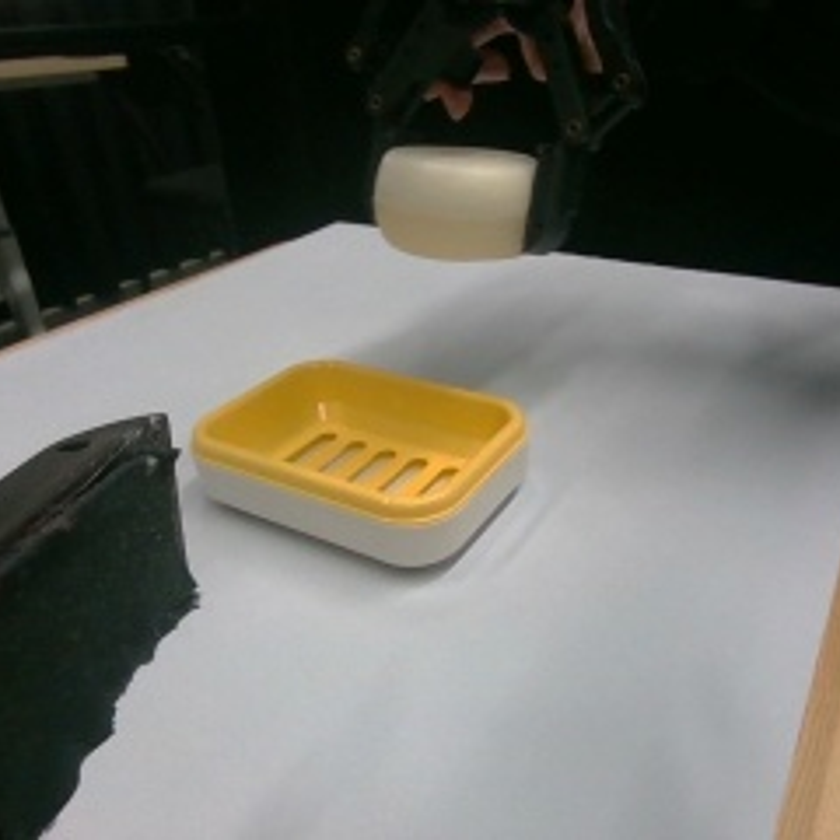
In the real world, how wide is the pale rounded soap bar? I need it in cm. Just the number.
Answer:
4.0
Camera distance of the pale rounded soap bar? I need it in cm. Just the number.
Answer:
27.8
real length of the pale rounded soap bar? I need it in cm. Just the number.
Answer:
5.8
